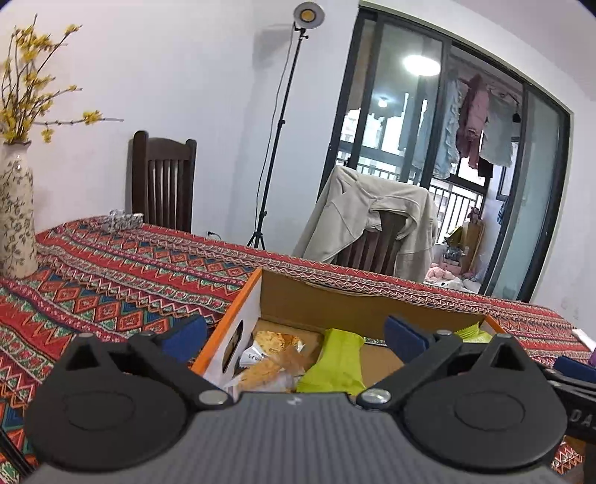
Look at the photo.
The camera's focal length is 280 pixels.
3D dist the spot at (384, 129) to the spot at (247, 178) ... 1.07 m
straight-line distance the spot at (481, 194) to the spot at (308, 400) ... 4.39 m
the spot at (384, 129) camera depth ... 1.86 m
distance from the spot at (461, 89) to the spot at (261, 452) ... 3.20 m
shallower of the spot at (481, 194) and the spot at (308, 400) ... the spot at (308, 400)
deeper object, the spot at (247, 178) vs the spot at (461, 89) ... the spot at (461, 89)
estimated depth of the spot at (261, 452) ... 0.04 m
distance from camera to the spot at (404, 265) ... 1.11 m
